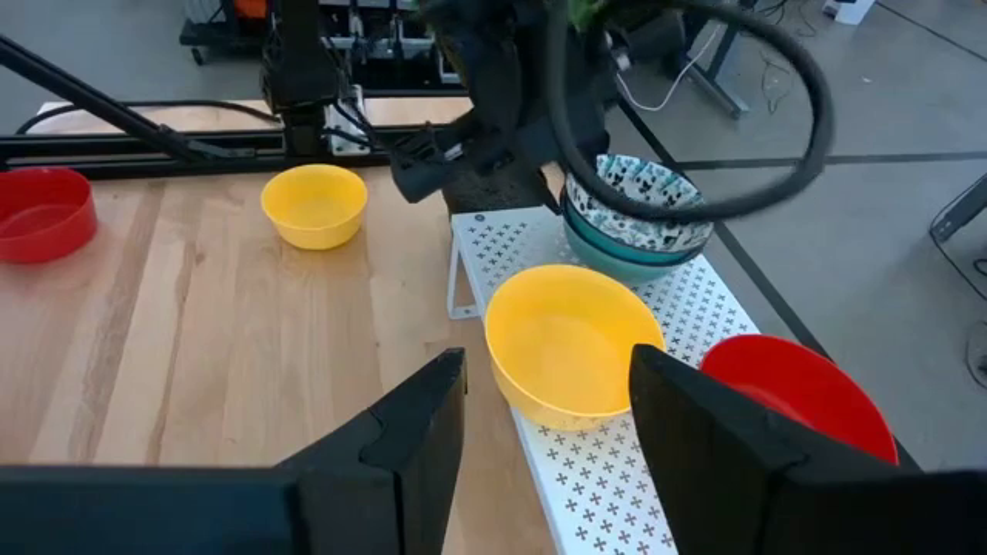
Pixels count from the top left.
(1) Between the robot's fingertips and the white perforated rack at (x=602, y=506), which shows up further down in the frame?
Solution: the white perforated rack at (x=602, y=506)
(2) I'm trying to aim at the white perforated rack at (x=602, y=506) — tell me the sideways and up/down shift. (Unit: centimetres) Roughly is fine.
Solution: right: 5 centimetres; down: 17 centimetres
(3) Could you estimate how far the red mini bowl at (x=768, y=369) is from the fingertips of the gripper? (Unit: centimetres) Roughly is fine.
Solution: 31 centimetres
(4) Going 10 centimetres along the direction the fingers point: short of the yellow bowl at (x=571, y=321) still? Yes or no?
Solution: yes
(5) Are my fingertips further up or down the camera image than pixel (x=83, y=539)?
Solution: up
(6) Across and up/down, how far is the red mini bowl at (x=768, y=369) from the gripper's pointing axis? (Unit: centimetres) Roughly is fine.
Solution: right: 18 centimetres; down: 13 centimetres
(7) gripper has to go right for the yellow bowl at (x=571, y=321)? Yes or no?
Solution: yes
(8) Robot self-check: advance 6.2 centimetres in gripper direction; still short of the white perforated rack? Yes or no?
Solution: yes
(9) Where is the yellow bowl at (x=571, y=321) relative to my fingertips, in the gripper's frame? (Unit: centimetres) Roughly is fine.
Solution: right: 5 centimetres; down: 11 centimetres; forward: 25 centimetres
